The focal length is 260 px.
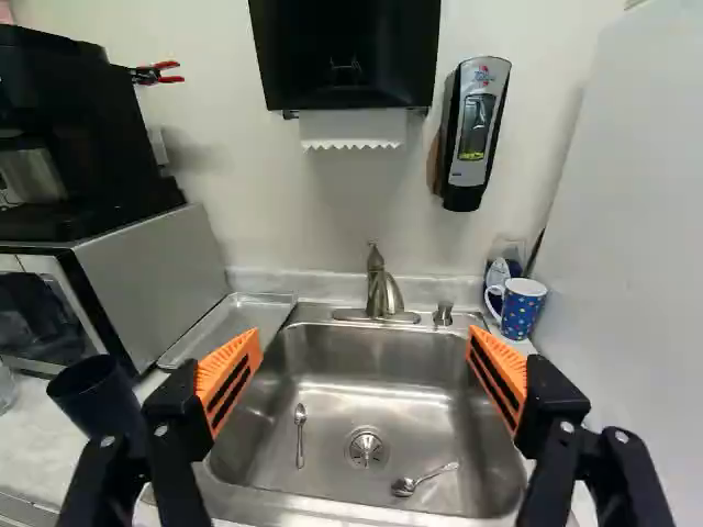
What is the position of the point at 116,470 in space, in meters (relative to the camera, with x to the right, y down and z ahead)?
(-0.092, 0.073, 0.095)

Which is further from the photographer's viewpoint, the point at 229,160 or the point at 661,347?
the point at 229,160

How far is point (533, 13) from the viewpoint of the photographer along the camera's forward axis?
0.494m

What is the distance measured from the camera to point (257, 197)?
30.07 inches

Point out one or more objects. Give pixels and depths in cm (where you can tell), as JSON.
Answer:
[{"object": "microwave", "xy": [166, 275], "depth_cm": 61.1}, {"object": "sink", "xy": [330, 379], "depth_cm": 79.6}, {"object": "faucet", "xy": [379, 287]}, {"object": "patterned mug", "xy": [520, 312], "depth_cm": 63.0}, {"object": "tray", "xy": [229, 325], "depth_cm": 75.5}, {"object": "dark cup", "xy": [97, 397], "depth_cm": 36.9}]

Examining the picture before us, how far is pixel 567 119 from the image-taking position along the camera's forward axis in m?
0.570

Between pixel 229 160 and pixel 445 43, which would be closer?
pixel 445 43

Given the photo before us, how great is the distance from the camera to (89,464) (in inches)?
3.56

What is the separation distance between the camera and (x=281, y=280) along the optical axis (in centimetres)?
85.6

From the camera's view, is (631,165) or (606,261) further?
(606,261)

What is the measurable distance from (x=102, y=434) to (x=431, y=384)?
0.707m

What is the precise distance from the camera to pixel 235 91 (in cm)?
63.8

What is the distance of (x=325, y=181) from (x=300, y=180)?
71mm

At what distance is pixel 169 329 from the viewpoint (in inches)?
24.70

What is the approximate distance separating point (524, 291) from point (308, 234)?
1.968 ft

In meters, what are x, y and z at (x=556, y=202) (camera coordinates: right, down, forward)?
(0.458, -0.170, 0.612)

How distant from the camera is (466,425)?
0.647m

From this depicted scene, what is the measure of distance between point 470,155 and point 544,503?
61.1cm
